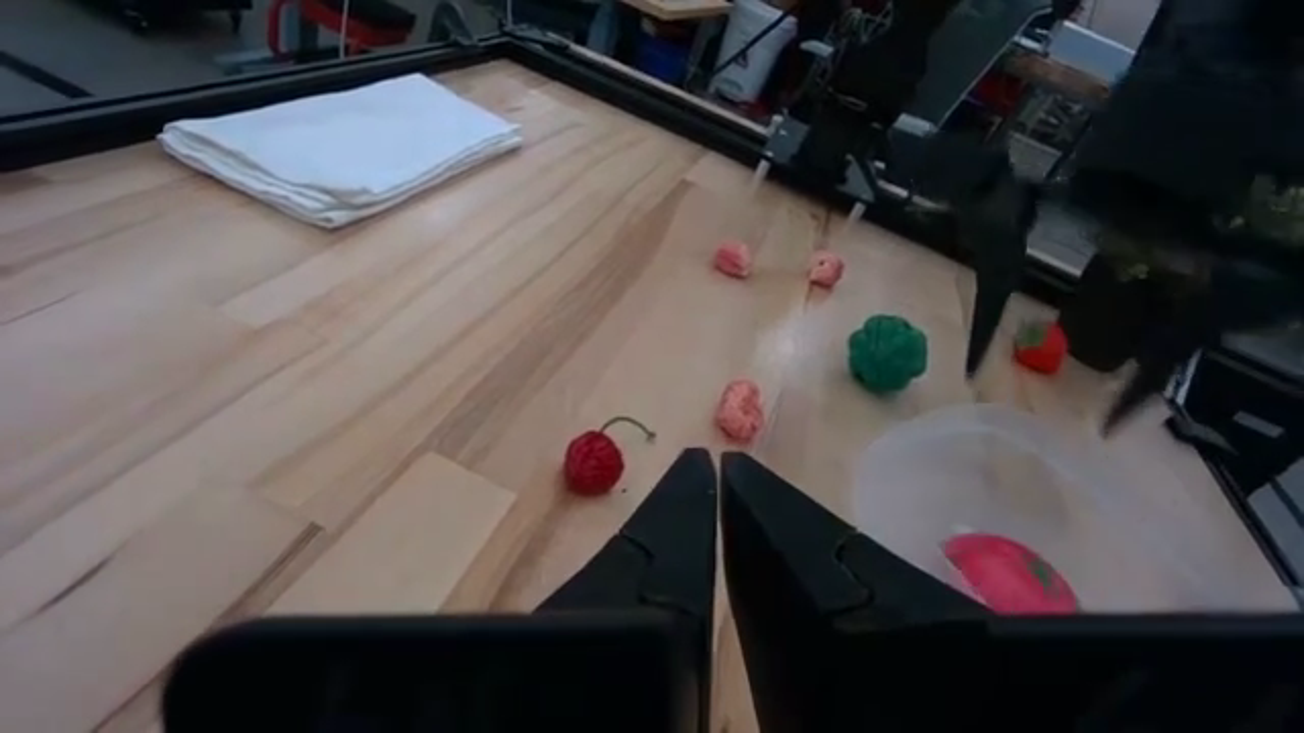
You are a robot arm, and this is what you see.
Operator: With y measured downward from the top of the image, whose center has the higher y number, the red cherry seen at (x=593, y=463) or the green pepper seen at (x=887, y=353)?
Robot: the red cherry
Operator: Would it be incorrect to say the red cherry seen at (x=593, y=463) sits farther from the lens than the green pepper seen at (x=887, y=353)?
Robot: yes
Operator: If a scanner bar swept this photo starting at its right side, which would it pass over sooner, the green pepper seen at (x=887, y=353) or the red cherry seen at (x=593, y=463)?
Robot: the green pepper
Operator: If this photo were printed on thin paper, held up to a light and viewed from the back, on which side would the green pepper seen at (x=887, y=353) be: left or right?
Robot: left
Operator: If the camera focused exactly on the green pepper seen at (x=887, y=353), would the red cherry seen at (x=593, y=463) be blurred because it lies in front of the focus or behind the focus?
Robot: in front of the focus
